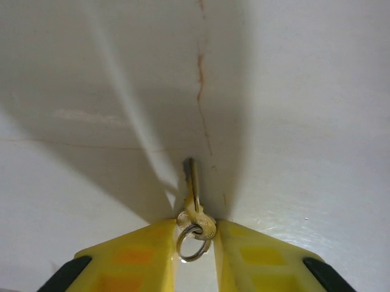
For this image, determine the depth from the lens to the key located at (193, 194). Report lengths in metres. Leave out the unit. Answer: 0.082
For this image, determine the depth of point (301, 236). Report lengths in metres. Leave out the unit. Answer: 0.090
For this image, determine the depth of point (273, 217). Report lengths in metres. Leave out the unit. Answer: 0.087
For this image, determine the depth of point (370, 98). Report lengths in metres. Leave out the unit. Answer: 0.068
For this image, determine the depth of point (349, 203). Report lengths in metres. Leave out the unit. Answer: 0.083
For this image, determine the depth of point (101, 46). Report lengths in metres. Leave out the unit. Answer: 0.067
